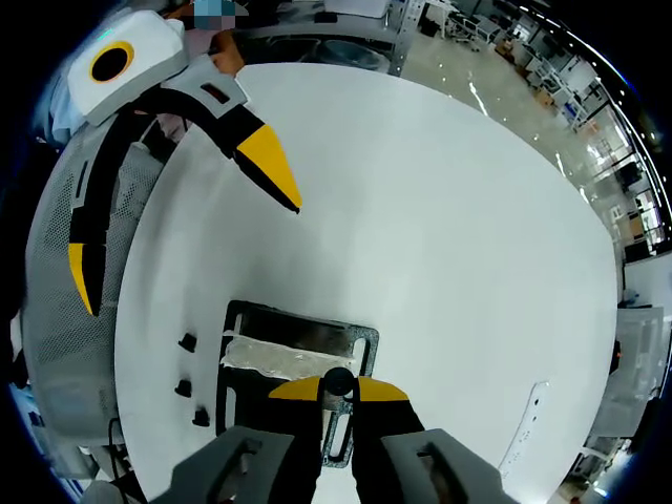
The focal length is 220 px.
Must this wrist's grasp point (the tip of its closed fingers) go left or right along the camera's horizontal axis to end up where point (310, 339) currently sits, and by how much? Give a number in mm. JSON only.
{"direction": "left", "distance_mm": 24}

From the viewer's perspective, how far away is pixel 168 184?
0.20m

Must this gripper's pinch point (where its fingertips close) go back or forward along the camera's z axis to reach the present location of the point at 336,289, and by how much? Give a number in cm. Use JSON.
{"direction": "forward", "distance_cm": 7.0}

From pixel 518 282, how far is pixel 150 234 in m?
0.45

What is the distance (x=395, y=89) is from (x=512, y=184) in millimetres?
234

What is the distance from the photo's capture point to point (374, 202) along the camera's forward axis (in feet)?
0.70

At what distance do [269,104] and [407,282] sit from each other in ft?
0.95

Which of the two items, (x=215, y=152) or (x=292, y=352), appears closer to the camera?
(x=292, y=352)

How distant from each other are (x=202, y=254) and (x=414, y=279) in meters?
0.21

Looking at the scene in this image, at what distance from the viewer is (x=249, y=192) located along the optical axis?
20.6cm

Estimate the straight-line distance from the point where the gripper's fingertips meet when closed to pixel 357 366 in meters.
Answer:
0.06

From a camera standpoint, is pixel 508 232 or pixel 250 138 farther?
pixel 508 232

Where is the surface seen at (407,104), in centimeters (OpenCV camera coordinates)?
(10.2, -24.1, 25.1)

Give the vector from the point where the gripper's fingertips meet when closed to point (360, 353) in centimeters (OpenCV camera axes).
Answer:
(1.5, 1.3, 5.7)

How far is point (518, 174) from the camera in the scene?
250 mm

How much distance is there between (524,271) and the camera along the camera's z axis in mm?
219

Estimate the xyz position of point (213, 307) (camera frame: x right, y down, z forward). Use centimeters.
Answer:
(-11.8, 3.7, 18.3)

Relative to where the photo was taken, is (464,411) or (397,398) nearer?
(397,398)

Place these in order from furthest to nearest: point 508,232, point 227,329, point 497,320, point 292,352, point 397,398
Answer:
point 508,232 > point 497,320 > point 227,329 > point 292,352 > point 397,398

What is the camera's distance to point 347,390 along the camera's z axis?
116 millimetres

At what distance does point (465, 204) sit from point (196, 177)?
31.9cm

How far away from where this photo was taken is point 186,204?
0.651ft

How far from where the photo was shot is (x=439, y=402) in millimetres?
183

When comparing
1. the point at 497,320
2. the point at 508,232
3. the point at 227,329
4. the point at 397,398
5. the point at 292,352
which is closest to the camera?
the point at 397,398

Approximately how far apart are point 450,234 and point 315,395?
20.7 cm

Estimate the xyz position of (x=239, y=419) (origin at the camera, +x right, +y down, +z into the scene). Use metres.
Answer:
(-0.095, 0.145, 0.160)

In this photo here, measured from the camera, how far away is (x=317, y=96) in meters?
0.24
